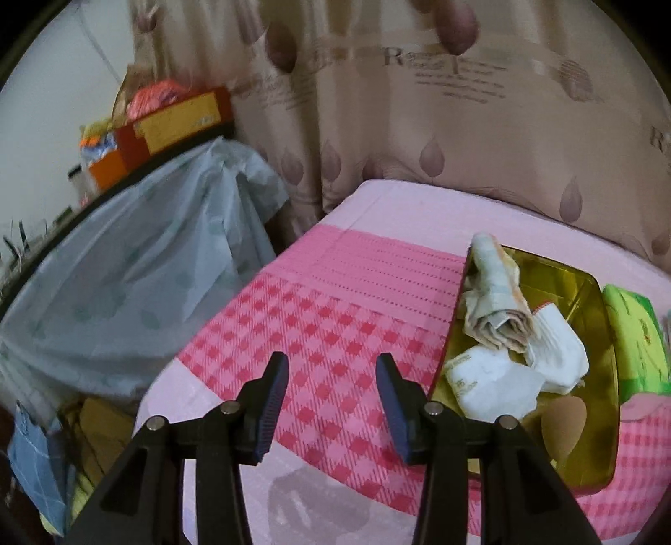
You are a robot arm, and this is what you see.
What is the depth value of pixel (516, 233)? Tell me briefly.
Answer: Pixel (516, 233) is at a depth of 331mm.
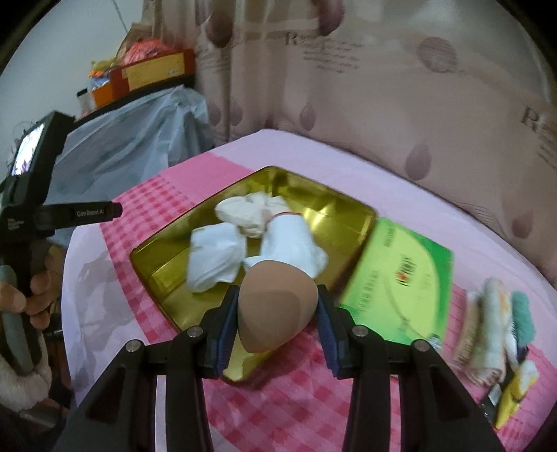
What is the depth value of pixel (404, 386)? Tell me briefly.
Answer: Pixel (404, 386) is at a depth of 58mm.
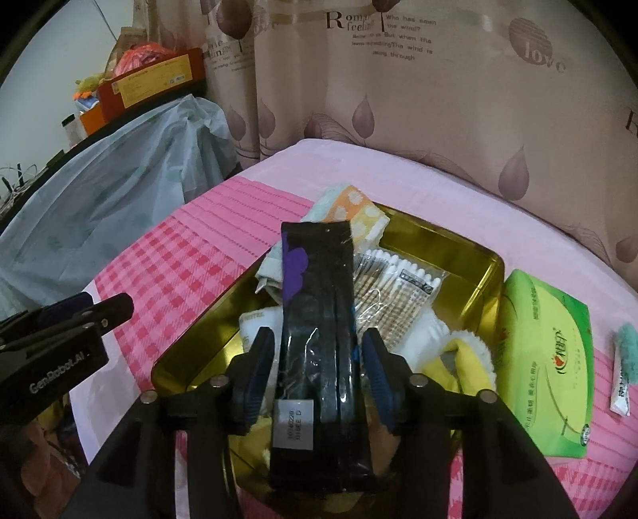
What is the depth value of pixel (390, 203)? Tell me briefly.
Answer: Pixel (390, 203) is at a depth of 321mm.
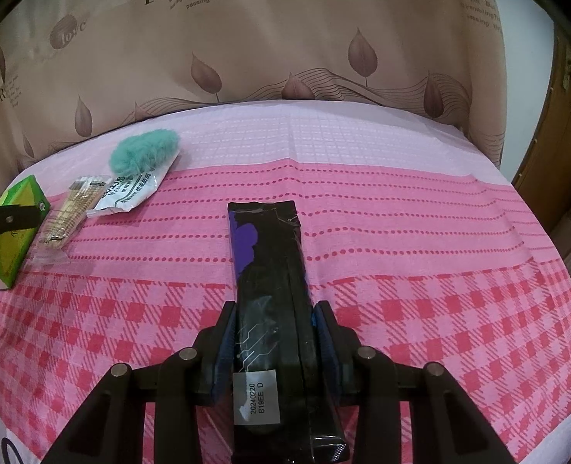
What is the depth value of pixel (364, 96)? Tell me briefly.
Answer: Pixel (364, 96) is at a depth of 359mm.
